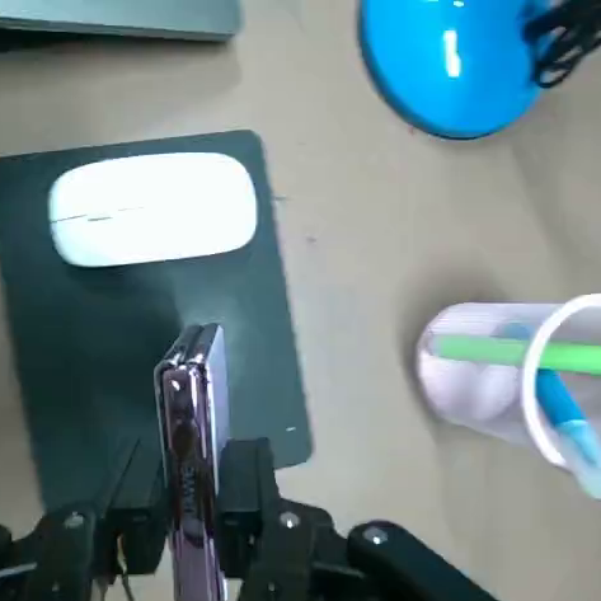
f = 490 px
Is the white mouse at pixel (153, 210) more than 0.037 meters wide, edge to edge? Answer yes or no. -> Yes.
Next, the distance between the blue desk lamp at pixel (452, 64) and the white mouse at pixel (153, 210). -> About 22.3 centimeters.
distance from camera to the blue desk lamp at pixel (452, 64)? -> About 31.8 centimeters.
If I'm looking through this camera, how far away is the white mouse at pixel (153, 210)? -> About 26.3 centimeters.
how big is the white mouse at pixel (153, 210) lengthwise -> About 11.3 centimeters.
